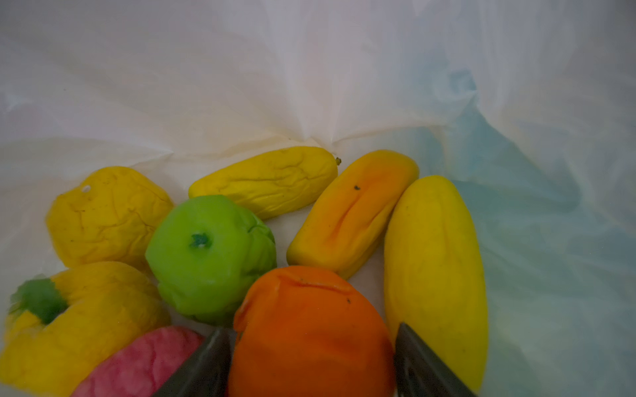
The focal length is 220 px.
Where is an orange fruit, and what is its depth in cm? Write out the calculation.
Position in the image: (303, 301)
Edge pixels: (236, 331), (388, 331)
Size in the image = 388 - 236 = 152 px
Physical size ~ 6.0 cm
Distance from the camera = focal length * physical size / size in the image = 220 * 6.0 / 152 = 8.7 cm
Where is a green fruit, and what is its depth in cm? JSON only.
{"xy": [210, 254], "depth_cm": 10.9}
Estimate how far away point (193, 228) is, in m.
0.114
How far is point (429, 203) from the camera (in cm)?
13.2
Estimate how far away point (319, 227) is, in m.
0.138
